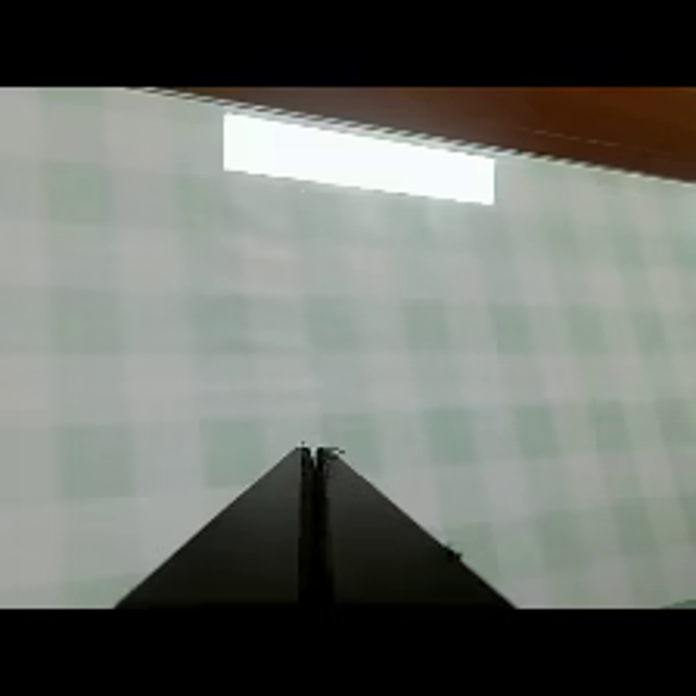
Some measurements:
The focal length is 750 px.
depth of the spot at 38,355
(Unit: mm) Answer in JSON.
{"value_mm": 390}

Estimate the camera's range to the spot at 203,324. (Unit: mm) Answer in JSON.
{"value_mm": 441}

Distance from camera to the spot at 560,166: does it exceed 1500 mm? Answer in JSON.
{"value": false}

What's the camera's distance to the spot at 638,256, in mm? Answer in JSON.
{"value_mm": 654}

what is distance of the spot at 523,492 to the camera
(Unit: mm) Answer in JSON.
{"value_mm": 518}

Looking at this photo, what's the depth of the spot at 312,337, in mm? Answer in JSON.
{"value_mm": 474}

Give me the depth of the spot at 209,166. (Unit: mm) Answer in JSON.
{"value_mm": 473}

